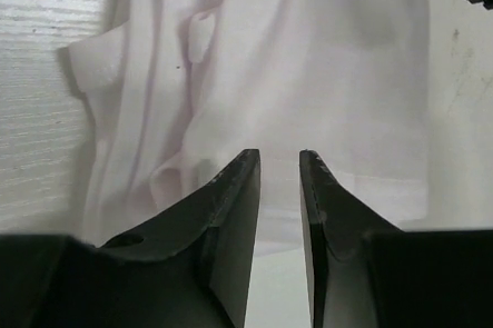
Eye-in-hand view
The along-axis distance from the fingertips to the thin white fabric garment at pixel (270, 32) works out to 7cm.
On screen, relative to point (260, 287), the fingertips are higher.
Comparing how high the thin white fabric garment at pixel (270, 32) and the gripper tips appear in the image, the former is higher.
